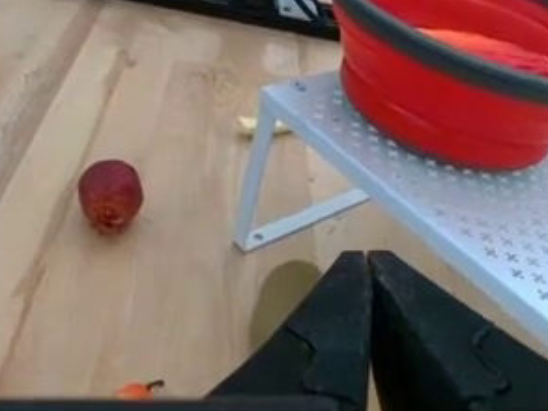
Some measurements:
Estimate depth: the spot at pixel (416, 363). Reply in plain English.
Roughly 7.4 cm from the viewpoint.
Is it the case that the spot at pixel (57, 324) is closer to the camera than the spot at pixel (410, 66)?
no
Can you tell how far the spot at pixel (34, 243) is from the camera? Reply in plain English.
42.1 cm.
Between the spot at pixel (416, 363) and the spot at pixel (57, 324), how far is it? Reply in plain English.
The distance is about 34.2 cm.
